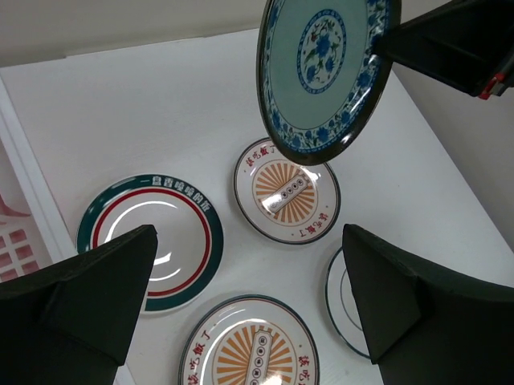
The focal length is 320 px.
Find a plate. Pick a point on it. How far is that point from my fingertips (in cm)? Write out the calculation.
Where the fingertips would meet: pixel (246, 231), depth ~ 14.9 cm
Plate: pixel (163, 200), depth ~ 42.7 cm
Ahead = object depth - fingertip depth = 42.7 - 14.9 = 27.8 cm
Right of the fingertips ~ -12.4 cm
Down from the fingertips ~ -1.1 cm
Straight-line distance = sqrt(ahead**2 + right**2 + down**2) = sqrt(27.8**2 + (-12.4)**2 + (-1.1)**2) = 30.5 cm
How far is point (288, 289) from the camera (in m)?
0.443
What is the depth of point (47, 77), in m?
0.434
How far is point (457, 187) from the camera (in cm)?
63.9
